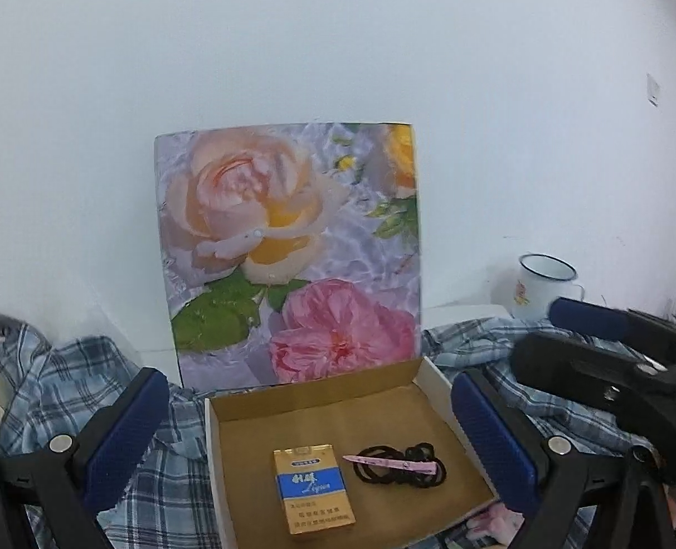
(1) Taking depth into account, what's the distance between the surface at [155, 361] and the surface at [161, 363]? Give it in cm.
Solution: About 1.1 centimetres, straight-line.
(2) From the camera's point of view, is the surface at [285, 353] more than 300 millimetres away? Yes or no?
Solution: yes
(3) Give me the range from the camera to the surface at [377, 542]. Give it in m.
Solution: It's 0.214 metres away.
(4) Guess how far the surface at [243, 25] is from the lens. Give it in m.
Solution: 0.315 metres, roughly.
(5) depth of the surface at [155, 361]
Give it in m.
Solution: It's roughly 0.419 metres from the lens.
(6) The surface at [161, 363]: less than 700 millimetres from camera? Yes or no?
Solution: yes
